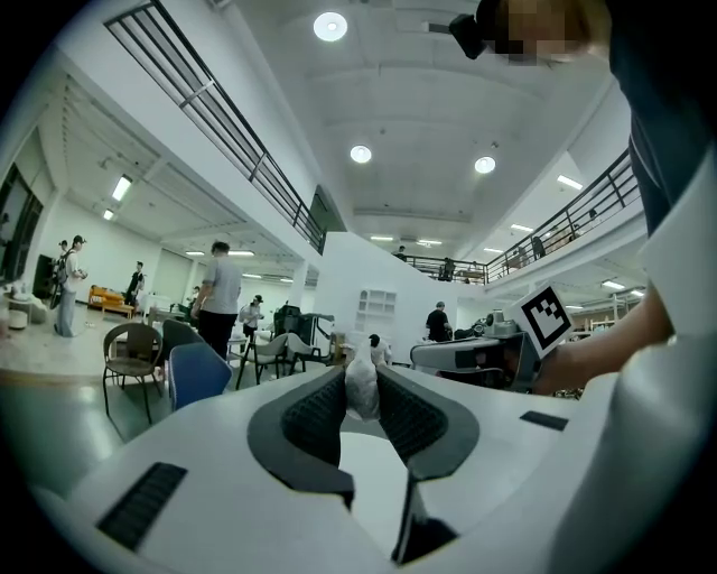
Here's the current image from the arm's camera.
Operator: What's the distance from my viewpoint to the surface at (492,207)?
Robot: 17.0ft
Operator: What's the distance from my viewpoint to the surface at (418,177)?
Robot: 17.1ft
Operator: What's the distance from my viewpoint to the surface at (280,256)?
Robot: 16.2ft
